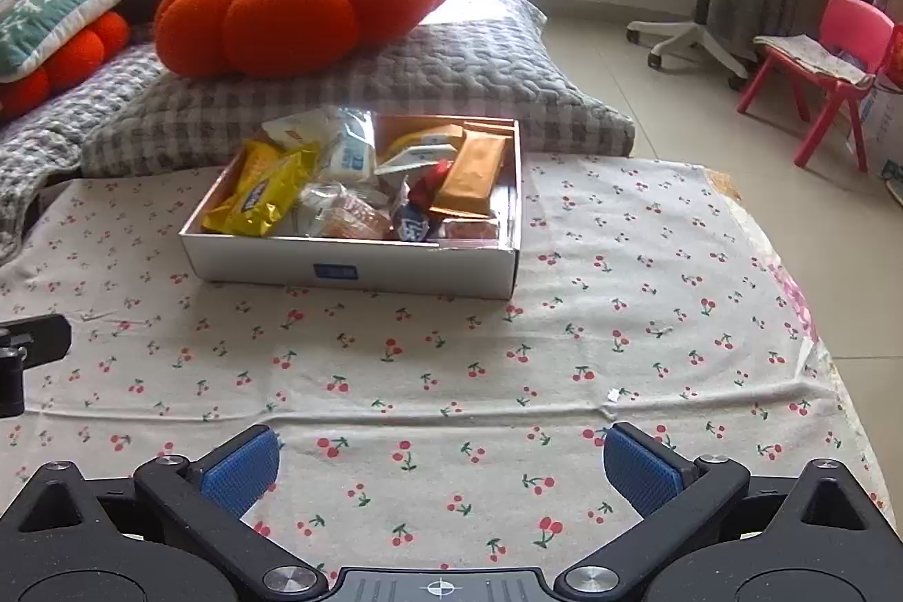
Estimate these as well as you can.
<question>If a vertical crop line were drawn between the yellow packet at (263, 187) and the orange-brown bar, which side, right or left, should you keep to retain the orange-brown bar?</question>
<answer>Right</answer>
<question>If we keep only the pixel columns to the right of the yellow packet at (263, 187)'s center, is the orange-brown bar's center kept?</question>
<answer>Yes</answer>
